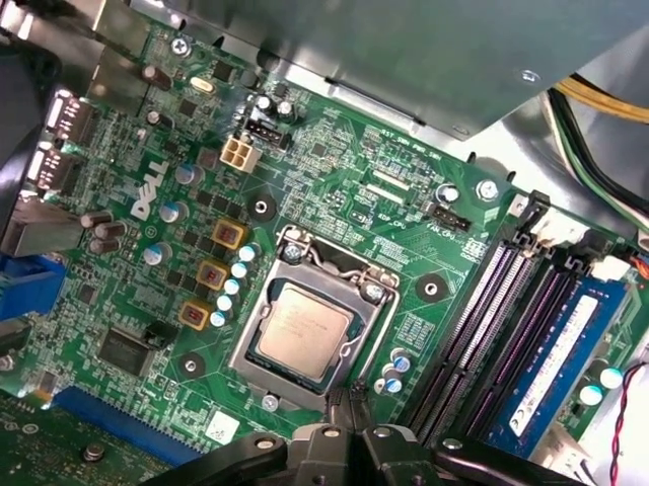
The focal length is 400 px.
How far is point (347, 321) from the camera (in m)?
0.159
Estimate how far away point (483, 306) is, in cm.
15.4
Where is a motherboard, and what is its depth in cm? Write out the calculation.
Pixel: (280, 250)
Endpoints: (35, 188), (586, 423)
Size in pixels = √((586 − 35)² + (423 − 188)²) = 599 px
Physical size ≈ 24.7 cm
Distance from the camera = focal length × physical size / size in pixels = 400 × 24.7 / 599 = 16.5 cm
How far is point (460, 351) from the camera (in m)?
0.156
